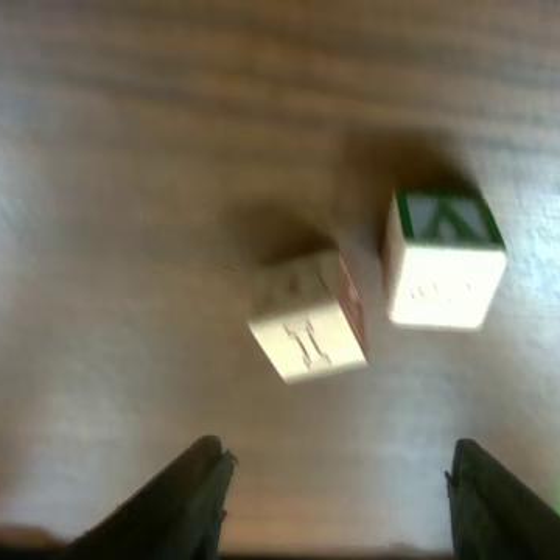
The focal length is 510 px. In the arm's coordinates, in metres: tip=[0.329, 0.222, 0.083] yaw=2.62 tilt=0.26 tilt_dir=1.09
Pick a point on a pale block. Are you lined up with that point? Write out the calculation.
Pale block: at (305, 325)
Going straight down, the gripper lands at: (332, 206)
Error right in the image ≈ -0.009 m
Error up in the image ≈ -0.024 m
Image right, in the arm's axes = (cos(yaw), sin(yaw)) = (cos(2.62), sin(2.62)) = (-0.867, 0.498)
Image up, in the arm's axes = (-sin(yaw), cos(yaw)) = (-0.498, -0.867)
Move = error right × image right + error up × image up = -0.009 × (-0.867, 0.498) + (-0.024) × (-0.498, -0.867) = (0.020, 0.016) m
Goal = tip + move = (0.329, 0.222) + (0.020, 0.016) = (0.349, 0.238) m
Distance to move = √(0.020² + 0.016²) = 0.026 m
Lined up (within 0.02 m)? 0.026 ≥ 0.02, so no
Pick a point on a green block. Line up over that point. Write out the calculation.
Green block: at (444, 218)
Going straight down, the gripper lands at: (332, 206)
Error right in the image ≈ 0.033 m
Error up in the image ≈ 0.005 m (measured parallel to the ground, though from here the point appears below the landing spot)
Image right, in the arm's axes = (cos(yaw), sin(yaw)) = (cos(2.62), sin(2.62)) = (-0.867, 0.498)
Image up, in the arm's axes = (-sin(yaw), cos(yaw)) = (-0.498, -0.867)
Move = error right × image right + error up × image up = 0.033 × (-0.867, 0.498) + 0.005 × (-0.498, -0.867) = (-0.031, 0.012) m
Goal = tip + move = (0.329, 0.222) + (-0.031, 0.012) = (0.298, 0.234) m
Distance to move = √((-0.031)² + 0.012²) = 0.033 m
Lined up to begin with (within 0.02 m)? 0.033 ≥ 0.02, so no
